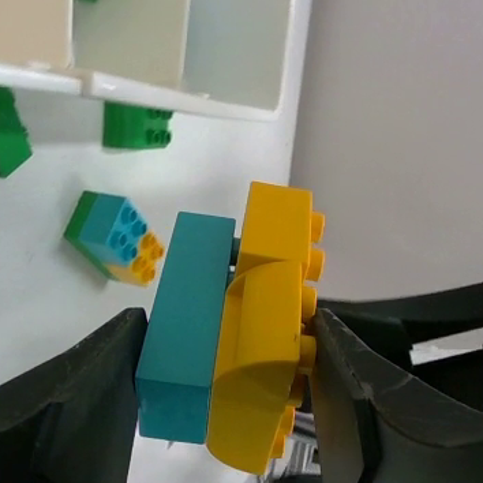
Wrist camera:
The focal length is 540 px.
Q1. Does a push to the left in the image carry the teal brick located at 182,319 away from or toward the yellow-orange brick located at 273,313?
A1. away from

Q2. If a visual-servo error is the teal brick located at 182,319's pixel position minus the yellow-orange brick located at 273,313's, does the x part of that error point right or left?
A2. left

